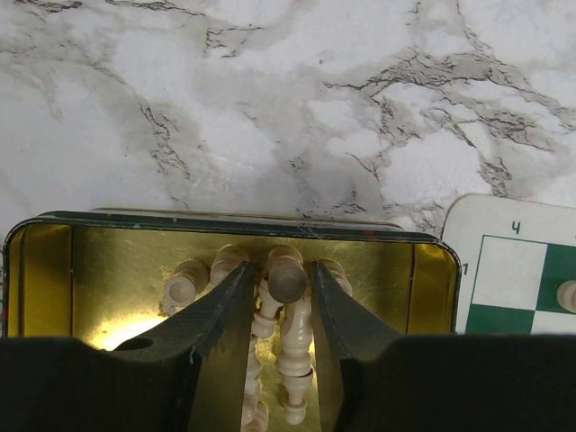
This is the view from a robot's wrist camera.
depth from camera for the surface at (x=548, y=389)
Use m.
0.031
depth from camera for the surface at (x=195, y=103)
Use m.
0.194
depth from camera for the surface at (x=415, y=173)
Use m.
0.200
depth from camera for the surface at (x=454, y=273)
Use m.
0.149
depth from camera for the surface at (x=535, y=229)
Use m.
0.203
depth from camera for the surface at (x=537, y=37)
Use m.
0.198
